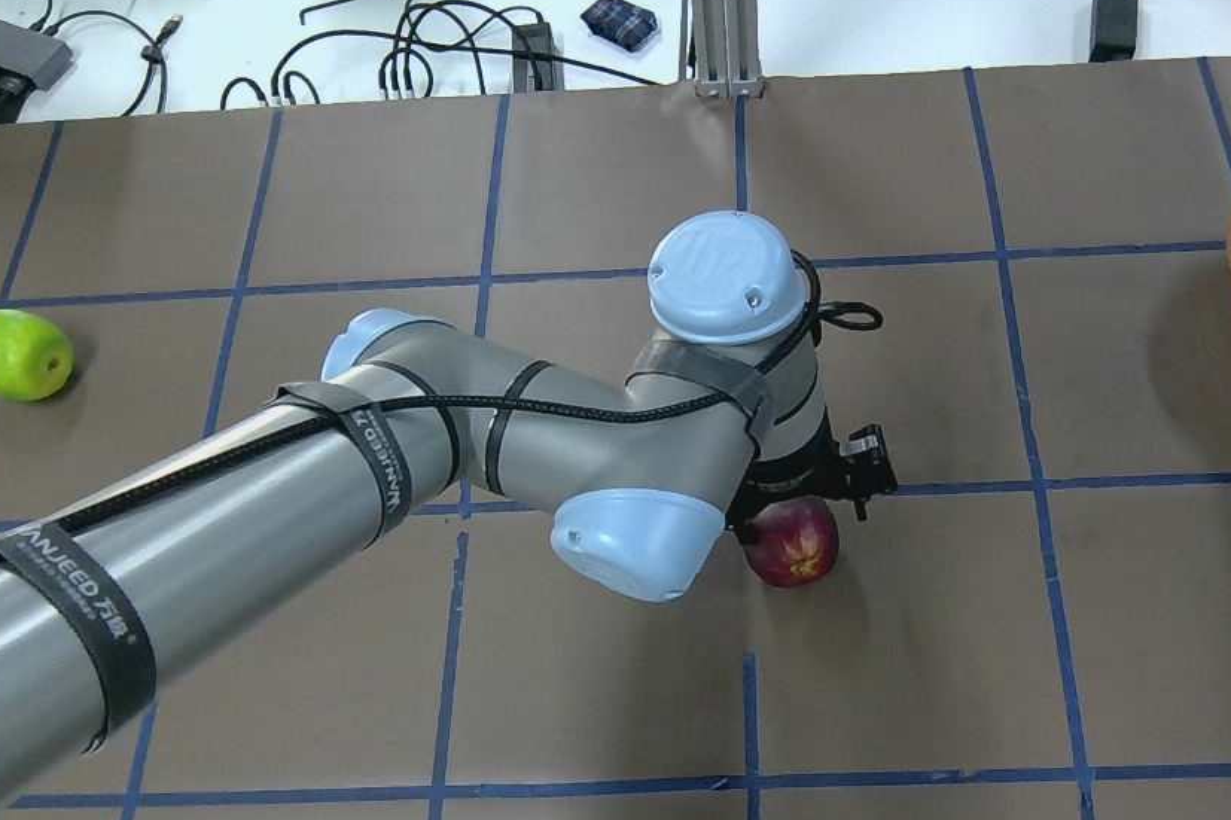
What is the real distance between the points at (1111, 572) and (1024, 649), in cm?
9.9
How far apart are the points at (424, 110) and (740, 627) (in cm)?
66.1
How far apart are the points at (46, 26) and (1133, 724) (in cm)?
146.7
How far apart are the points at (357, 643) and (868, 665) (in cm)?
41.4
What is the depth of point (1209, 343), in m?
0.919
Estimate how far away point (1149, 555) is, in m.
0.841
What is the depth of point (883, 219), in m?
0.995
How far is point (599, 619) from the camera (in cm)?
84.3
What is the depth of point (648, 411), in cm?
50.1
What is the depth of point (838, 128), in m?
1.044
